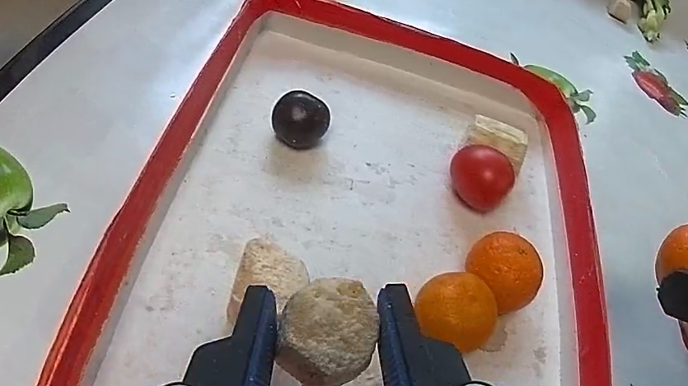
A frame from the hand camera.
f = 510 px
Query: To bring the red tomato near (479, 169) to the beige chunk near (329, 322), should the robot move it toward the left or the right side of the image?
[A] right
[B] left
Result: B
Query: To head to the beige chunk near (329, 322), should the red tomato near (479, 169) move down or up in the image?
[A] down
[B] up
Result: A
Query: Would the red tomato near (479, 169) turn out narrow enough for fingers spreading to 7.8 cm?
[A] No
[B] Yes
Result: B
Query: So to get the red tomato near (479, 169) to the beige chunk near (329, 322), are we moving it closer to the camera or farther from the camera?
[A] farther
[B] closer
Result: B
